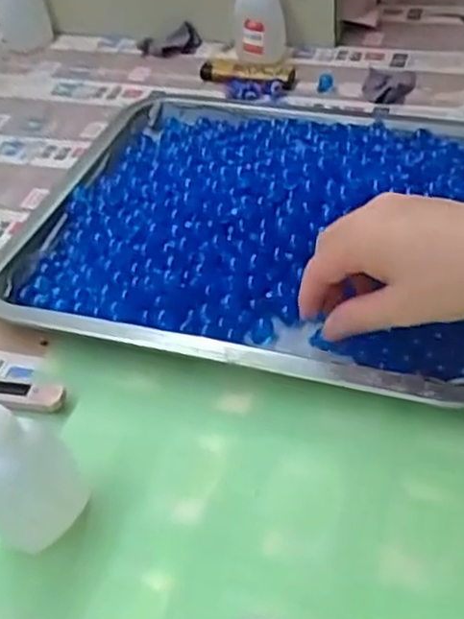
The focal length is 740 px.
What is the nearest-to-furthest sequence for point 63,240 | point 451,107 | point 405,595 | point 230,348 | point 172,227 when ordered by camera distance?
point 405,595 < point 230,348 < point 172,227 < point 63,240 < point 451,107

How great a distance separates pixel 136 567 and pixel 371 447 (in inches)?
4.81

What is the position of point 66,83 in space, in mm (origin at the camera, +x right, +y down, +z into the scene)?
(-148, -202, 686)

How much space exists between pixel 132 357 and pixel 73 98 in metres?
0.343

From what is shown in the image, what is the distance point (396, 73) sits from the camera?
0.633m

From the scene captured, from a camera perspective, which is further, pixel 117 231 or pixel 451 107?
pixel 451 107

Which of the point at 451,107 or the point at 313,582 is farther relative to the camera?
the point at 451,107

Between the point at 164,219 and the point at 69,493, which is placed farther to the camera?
the point at 164,219

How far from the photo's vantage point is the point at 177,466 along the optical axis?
1.183ft

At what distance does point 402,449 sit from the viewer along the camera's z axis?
35.0cm

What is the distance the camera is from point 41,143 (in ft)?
1.982

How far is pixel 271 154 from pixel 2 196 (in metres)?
0.212

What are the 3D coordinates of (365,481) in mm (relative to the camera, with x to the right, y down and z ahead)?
(62, 80, 340)

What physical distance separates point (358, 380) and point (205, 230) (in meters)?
0.138

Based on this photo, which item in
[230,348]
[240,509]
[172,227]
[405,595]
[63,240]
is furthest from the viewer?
[63,240]

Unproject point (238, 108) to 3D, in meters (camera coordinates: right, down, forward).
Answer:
(0.006, -0.153, 0.577)

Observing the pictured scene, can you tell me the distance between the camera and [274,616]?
299 mm

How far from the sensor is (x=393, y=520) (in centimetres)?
32.6

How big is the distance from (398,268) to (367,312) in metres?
0.031

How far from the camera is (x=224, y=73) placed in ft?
2.135

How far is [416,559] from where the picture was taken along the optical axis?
31.1cm

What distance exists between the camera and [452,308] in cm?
33.0

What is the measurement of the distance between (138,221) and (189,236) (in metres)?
0.041
